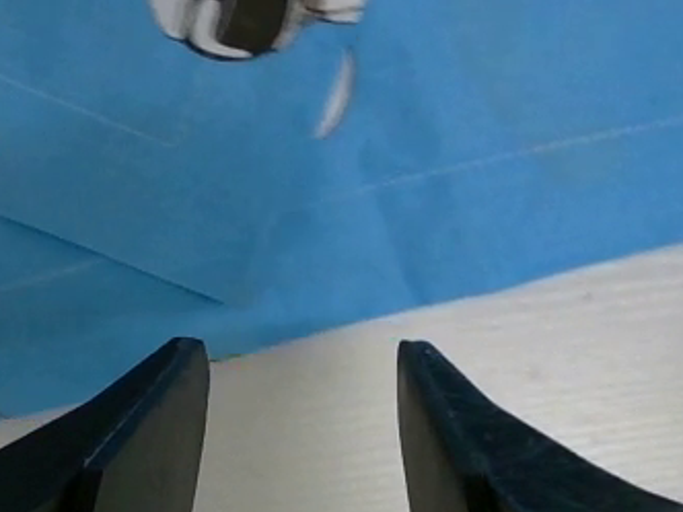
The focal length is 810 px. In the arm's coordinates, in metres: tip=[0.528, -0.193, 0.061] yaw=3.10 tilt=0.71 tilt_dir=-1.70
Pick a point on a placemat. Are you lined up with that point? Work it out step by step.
Placemat: at (488, 29)
Spot straight below the gripper: (291, 309)
Gap right in the image ≈ 0.043 m
Gap up in the image ≈ 0.062 m
Image right, in the arm's axes = (cos(yaw), sin(yaw)) = (cos(3.10), sin(3.10)) = (-0.999, 0.042)
Image up, in the arm's axes = (-sin(yaw), cos(yaw)) = (-0.042, -0.999)
Move = gap right · image right + gap up · image up = 0.043 · (-0.999, 0.042) + 0.062 · (-0.042, -0.999) = (-0.046, -0.060) m
Goal = tip + move = (0.528, -0.193) + (-0.046, -0.060) = (0.482, -0.253) m
Distance to move = √((-0.046)² + (-0.060)²) = 0.076 m
Lined up (within 0.02 m)? 0.076 ≥ 0.02, so no
